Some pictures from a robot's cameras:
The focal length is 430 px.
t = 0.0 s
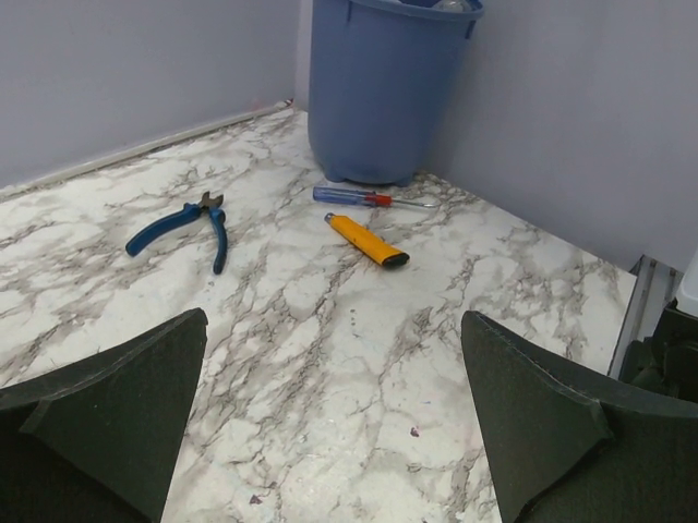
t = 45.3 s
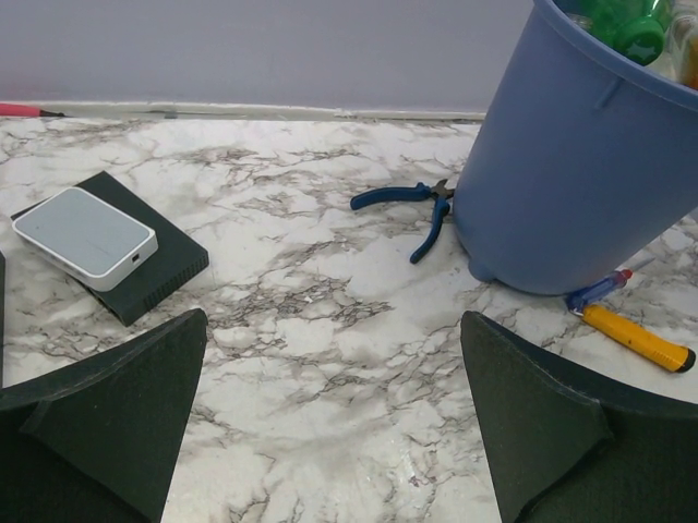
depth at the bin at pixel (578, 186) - 0.357 m
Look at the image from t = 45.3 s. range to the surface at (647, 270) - 0.579 m
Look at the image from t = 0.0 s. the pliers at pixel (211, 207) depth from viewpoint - 0.567 m
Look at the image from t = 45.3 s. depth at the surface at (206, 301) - 0.419 m
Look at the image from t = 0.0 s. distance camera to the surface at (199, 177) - 0.646 m
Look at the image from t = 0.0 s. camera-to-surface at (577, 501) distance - 0.075 m
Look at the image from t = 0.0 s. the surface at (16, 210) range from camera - 0.528 m
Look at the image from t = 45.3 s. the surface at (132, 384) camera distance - 0.098 m
